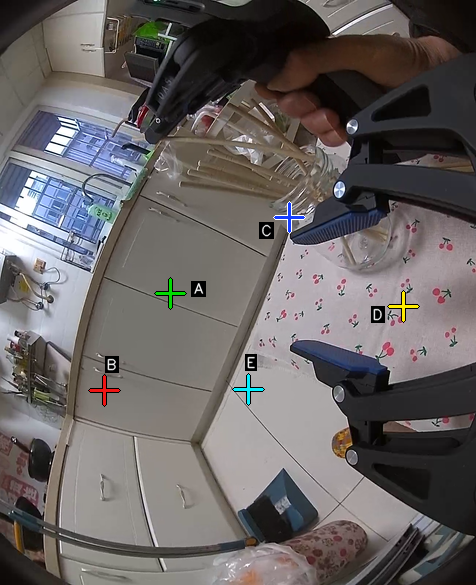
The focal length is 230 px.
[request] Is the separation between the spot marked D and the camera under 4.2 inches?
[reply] No.
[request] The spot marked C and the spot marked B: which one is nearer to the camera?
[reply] spot marked C
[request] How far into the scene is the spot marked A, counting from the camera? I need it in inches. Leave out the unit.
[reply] 36.7
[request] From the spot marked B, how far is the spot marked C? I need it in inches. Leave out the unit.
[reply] 43.2
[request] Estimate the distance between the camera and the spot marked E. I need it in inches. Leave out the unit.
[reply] 38.6
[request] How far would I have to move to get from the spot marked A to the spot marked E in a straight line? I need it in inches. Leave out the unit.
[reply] 22.0
